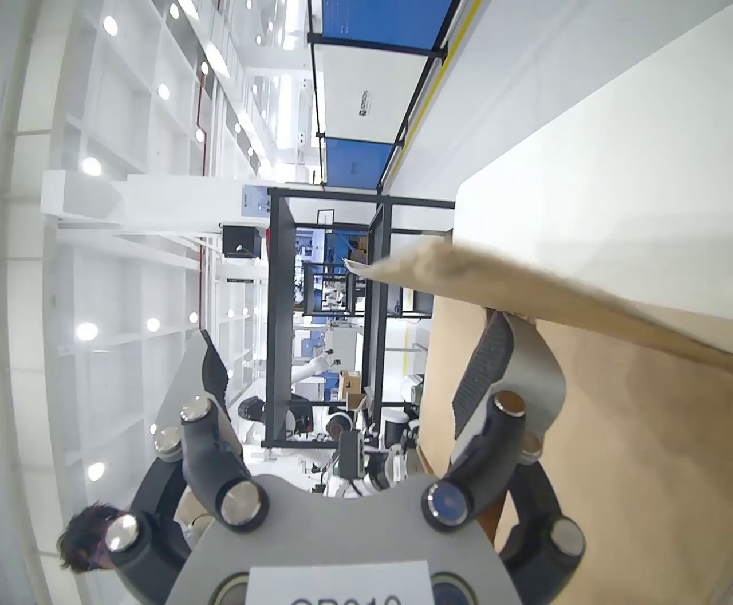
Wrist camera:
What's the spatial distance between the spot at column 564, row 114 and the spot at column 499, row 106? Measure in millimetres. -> ~1554 mm
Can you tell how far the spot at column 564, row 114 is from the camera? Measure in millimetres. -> ~325 mm
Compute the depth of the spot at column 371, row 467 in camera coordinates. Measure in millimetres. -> ~447 mm
